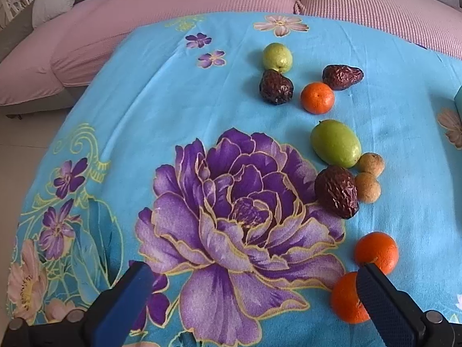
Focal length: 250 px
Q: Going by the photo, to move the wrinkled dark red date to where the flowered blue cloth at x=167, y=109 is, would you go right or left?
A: left
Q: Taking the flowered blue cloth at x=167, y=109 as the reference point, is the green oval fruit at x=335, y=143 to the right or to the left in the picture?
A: right
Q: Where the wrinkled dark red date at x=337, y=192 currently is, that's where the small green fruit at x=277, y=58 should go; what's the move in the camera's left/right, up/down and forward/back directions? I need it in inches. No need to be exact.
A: 1 right, 6 down, 3 back
